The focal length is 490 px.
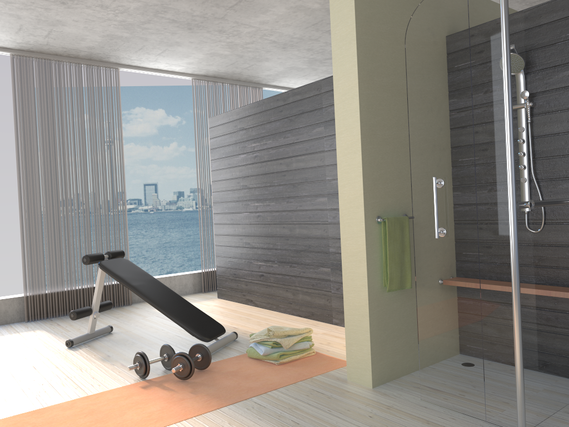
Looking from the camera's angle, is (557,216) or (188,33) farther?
(188,33)

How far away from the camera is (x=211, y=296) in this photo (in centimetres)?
604

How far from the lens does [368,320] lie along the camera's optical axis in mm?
2793

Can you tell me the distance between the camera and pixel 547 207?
2.32 m

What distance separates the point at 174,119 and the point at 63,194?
30176 millimetres

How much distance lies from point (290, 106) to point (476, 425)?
318 cm

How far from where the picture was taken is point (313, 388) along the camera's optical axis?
2.85 meters

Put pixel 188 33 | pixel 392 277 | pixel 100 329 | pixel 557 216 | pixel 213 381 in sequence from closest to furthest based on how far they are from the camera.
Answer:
pixel 557 216
pixel 392 277
pixel 213 381
pixel 100 329
pixel 188 33

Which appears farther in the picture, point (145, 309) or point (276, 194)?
point (145, 309)

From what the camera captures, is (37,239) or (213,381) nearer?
(213,381)

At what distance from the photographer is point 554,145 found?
7.81 ft

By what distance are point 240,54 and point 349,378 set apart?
3.84 metres

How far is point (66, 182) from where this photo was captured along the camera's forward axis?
17.3ft

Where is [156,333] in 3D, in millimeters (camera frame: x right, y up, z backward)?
(-1118, -1050, -4301)

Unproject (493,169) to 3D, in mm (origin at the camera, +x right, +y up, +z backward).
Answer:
(933, 195, -2197)

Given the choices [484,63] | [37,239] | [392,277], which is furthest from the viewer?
[37,239]

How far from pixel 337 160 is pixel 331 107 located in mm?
1405

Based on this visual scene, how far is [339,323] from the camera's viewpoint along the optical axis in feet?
14.0

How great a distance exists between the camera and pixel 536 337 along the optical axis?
87.9 inches

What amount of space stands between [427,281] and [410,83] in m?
1.02

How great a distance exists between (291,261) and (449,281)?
8.02ft

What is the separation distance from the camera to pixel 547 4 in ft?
7.74

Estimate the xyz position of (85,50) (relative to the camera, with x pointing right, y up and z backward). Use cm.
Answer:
(-206, 169, -509)
